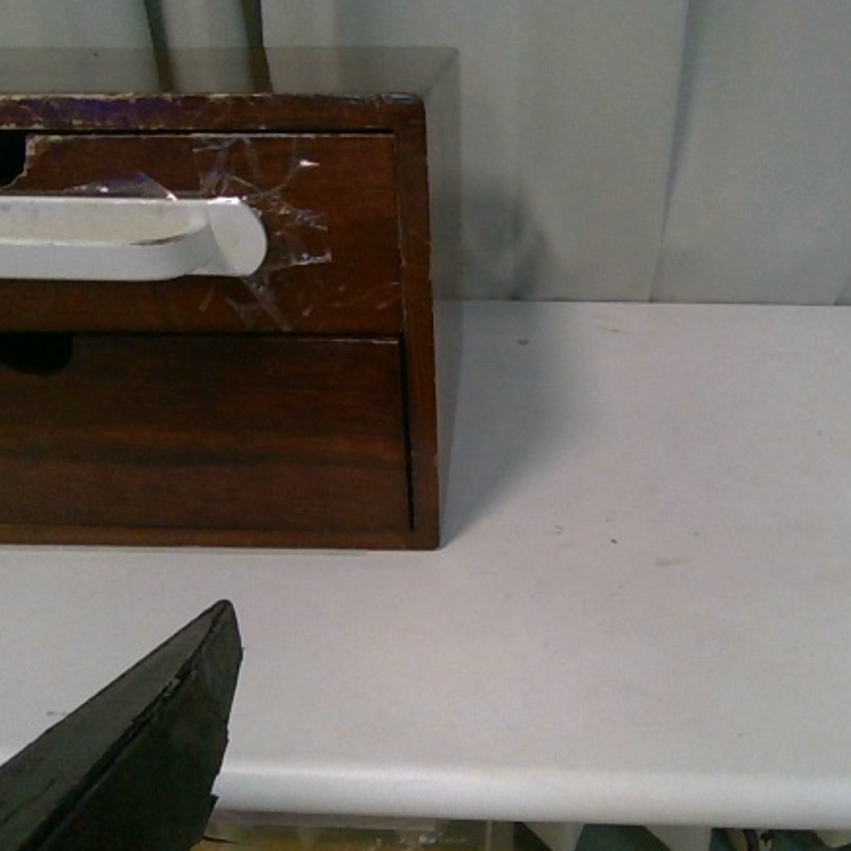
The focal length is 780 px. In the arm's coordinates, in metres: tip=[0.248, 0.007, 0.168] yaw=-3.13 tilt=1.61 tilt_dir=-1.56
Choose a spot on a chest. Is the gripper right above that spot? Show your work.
Chest: pixel (324, 428)
Going straight down, the gripper lands: below the picture
Error right in the picture ≈ -0.082 m
Error up in the picture ≈ 0.238 m
Picture right, in the arm's axes = (cos(yaw), sin(yaw)) = (cos(-3.13), sin(-3.13)) = (-1.000, -0.012)
Picture up, in the arm's axes = (-sin(yaw), cos(yaw)) = (0.012, -1.000)
Move = error right × picture right + error up × picture up = -0.082 × (-1.000, -0.012) + 0.238 × (0.012, -1.000) = (0.085, -0.237) m
Target = tip + move = (0.248, 0.007) + (0.085, -0.237) = (0.333, -0.230) m
Distance to move = √(0.085² + (-0.237)²) = 0.252 m
Lined up (within 0.02 m)? 0.252 ≥ 0.02, so no
